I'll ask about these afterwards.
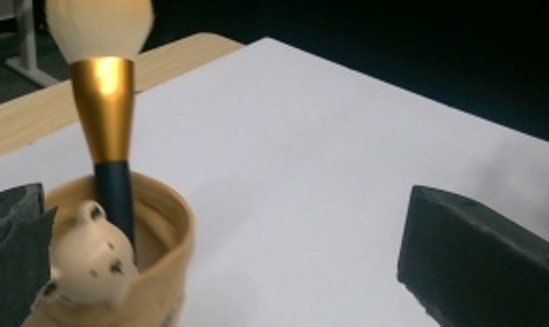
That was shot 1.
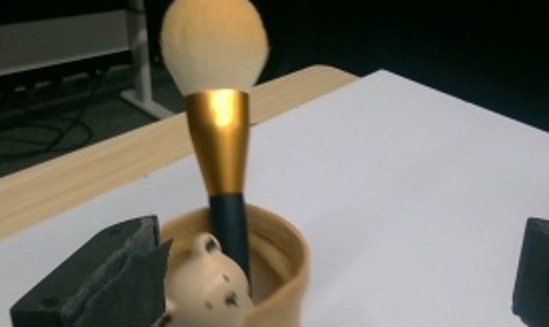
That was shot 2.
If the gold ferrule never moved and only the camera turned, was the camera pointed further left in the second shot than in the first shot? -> Yes
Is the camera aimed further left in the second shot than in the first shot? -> Yes
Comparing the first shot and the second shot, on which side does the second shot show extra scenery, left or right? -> Left
